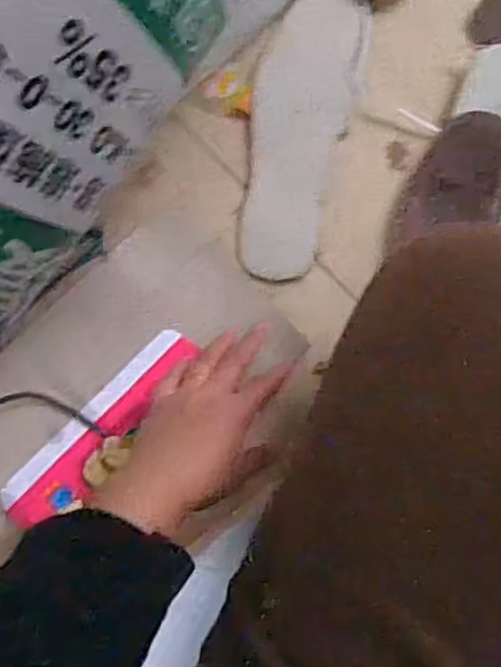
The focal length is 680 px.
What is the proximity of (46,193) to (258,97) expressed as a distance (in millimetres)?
281

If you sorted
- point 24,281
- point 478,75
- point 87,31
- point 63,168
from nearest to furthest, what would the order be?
point 87,31 < point 63,168 < point 24,281 < point 478,75

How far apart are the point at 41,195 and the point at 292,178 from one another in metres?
0.275

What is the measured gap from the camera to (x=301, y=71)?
1.902 ft

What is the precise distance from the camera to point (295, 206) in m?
0.587

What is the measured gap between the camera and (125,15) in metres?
0.334

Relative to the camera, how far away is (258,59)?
0.584 metres

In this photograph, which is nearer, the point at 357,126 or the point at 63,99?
the point at 63,99

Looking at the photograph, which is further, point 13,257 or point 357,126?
point 357,126

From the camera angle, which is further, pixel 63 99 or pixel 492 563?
pixel 492 563

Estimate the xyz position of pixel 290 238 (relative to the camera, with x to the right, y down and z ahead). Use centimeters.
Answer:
(3.6, -8.5, 58.8)

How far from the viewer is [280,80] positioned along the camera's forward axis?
58.2cm

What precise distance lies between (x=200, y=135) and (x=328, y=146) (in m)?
0.114

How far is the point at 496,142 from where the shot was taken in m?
0.523

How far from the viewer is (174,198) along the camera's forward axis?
0.598 meters

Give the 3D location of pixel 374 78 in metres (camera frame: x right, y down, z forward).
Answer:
(0.109, -0.225, 0.569)

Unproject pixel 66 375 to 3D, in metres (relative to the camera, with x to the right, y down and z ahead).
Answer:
(-0.155, 0.032, 0.594)

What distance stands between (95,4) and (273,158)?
28.9cm

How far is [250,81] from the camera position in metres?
0.585

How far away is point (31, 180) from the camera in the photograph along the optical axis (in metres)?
0.352

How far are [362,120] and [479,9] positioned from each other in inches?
5.49

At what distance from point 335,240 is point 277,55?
174 millimetres

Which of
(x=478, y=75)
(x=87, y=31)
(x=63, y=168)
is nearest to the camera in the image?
(x=87, y=31)
